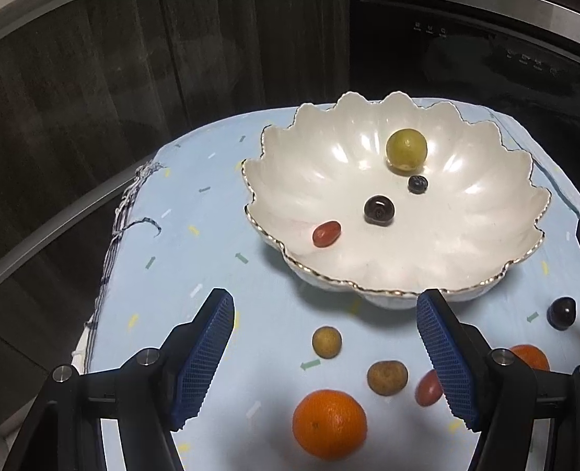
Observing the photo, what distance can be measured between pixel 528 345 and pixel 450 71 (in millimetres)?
527

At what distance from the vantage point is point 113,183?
50.7 centimetres

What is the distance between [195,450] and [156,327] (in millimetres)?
112

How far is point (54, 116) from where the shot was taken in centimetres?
36.9

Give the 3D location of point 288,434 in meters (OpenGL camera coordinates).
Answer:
(-0.004, -0.138, -0.192)

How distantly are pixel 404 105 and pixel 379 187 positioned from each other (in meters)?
0.117

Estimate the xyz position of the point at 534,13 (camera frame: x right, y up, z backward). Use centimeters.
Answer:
(37.1, 34.0, -29.4)

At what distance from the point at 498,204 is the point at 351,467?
10.88 inches

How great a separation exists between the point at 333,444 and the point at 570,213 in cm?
35.9

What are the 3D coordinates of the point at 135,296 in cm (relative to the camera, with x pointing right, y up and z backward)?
(-14.8, -5.9, -27.7)

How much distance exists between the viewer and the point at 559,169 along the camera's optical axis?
31.7cm

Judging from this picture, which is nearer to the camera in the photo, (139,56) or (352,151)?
(352,151)

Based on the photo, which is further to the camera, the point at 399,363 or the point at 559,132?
the point at 559,132

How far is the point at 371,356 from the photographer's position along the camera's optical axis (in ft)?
0.736

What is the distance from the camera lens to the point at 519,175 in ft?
0.848

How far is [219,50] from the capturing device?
19.76 inches

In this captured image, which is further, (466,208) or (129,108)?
(129,108)

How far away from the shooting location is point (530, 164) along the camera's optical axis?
9.69 inches

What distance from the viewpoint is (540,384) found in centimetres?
5.8

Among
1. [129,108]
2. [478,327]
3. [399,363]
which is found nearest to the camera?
[399,363]

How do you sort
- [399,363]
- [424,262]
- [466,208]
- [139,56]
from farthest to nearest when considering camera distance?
[139,56] → [466,208] → [424,262] → [399,363]

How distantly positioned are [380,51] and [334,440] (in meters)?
0.692

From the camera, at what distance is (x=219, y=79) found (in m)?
0.539
